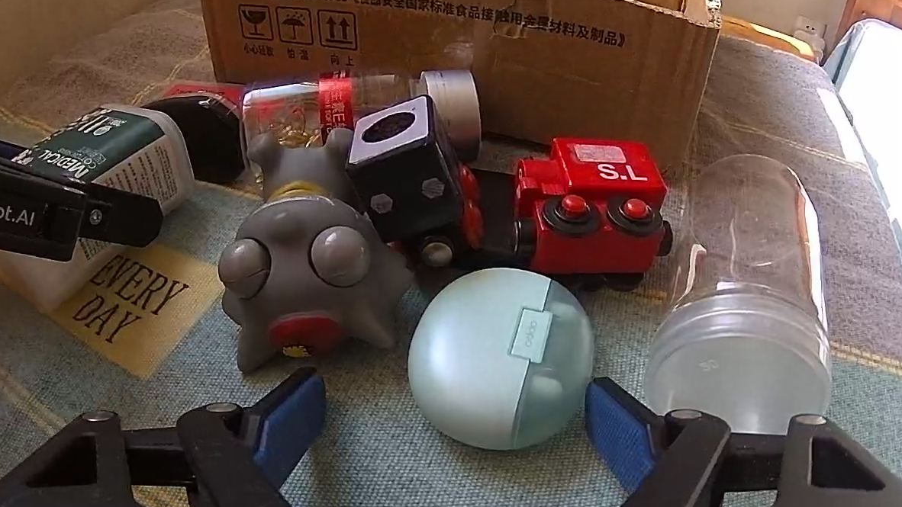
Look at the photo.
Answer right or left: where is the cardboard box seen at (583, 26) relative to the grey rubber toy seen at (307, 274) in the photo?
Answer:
Right
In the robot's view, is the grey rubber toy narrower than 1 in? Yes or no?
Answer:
No
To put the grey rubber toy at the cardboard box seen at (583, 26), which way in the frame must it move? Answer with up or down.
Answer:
Up
